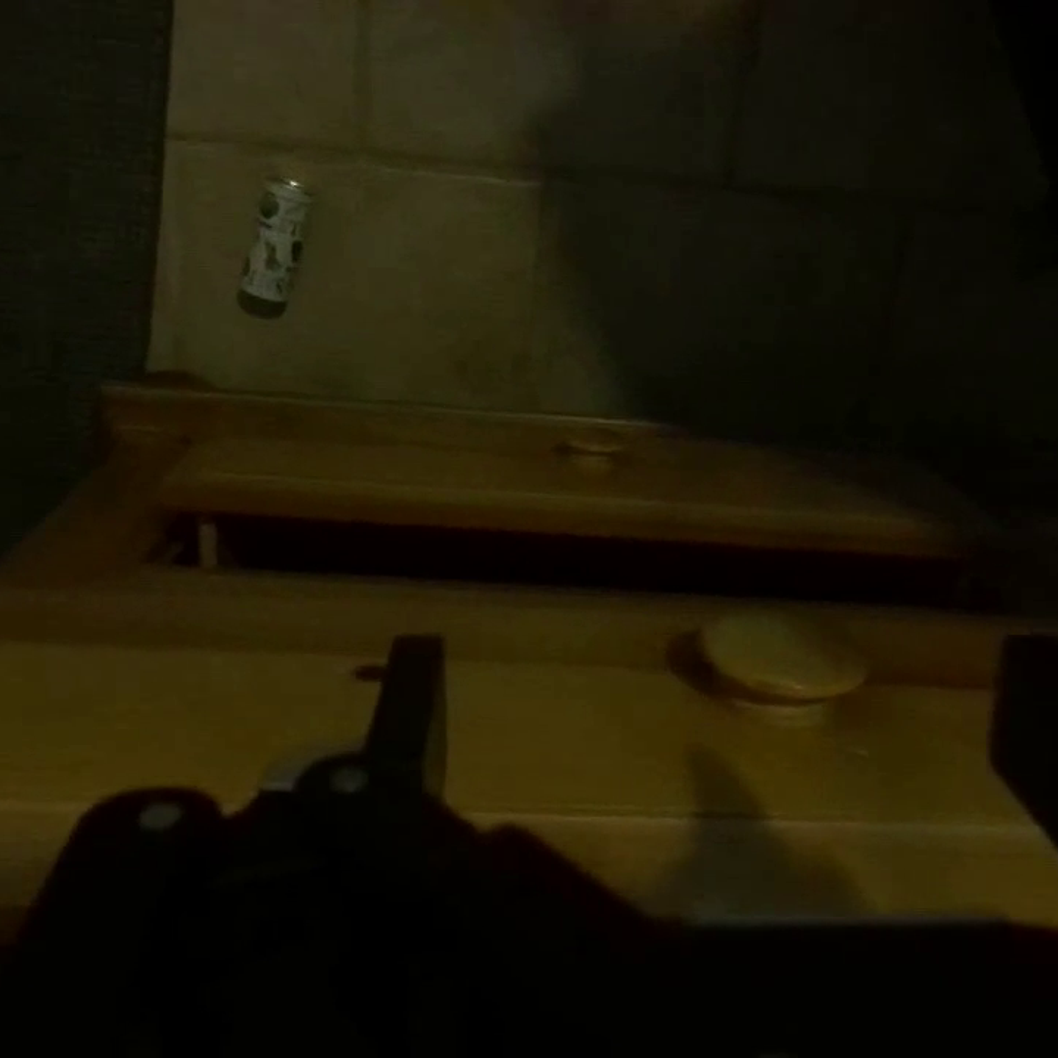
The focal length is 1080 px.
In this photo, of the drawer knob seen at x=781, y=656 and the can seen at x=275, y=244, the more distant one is the can.
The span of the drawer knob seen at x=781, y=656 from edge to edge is four centimetres.
